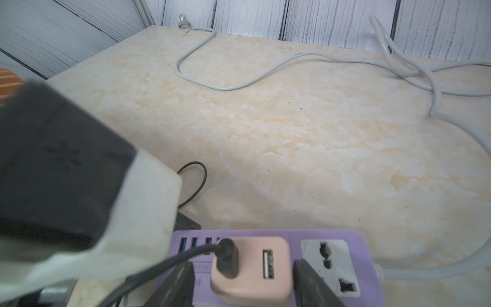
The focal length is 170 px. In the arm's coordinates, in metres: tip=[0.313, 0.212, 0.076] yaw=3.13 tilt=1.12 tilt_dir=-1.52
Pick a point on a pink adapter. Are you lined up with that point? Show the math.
Pink adapter: at (252, 289)
Where the gripper would land, going straight down: (244, 259)
Error right in the image ≈ 0.006 m
Error up in the image ≈ -0.013 m
Image right, in the arm's axes = (cos(yaw), sin(yaw)) = (cos(3.13), sin(3.13)) = (-1.000, 0.012)
Image up, in the arm's axes = (-sin(yaw), cos(yaw)) = (-0.012, -1.000)
Move = error right * image right + error up * image up = 0.006 * (-1.000, 0.012) + (-0.013) * (-0.012, -1.000) = (-0.006, 0.013) m
Target = tip + move = (0.313, 0.212) + (-0.006, 0.013) = (0.307, 0.225) m
Length of the move = sqrt((-0.006)^2 + 0.013^2) = 0.014 m
Lined up (within 0.02 m)? 0.014 < 0.02, so yes
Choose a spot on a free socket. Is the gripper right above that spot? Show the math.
Free socket: at (329, 263)
Where the gripper would land, going straight down: (244, 259)
Error right in the image ≈ 0.052 m
Error up in the image ≈ 0.002 m
Image right, in the arm's axes = (cos(yaw), sin(yaw)) = (cos(3.13), sin(3.13)) = (-1.000, 0.012)
Image up, in the arm's axes = (-sin(yaw), cos(yaw)) = (-0.012, -1.000)
Move = error right * image right + error up * image up = 0.052 * (-1.000, 0.012) + 0.002 * (-0.012, -1.000) = (-0.052, -0.001) m
Target = tip + move = (0.313, 0.212) + (-0.052, -0.001) = (0.261, 0.211) m
Length of the move = sqrt((-0.052)^2 + (-0.001)^2) = 0.052 m
Lined up (within 0.02 m)? 0.052 >= 0.02, so no
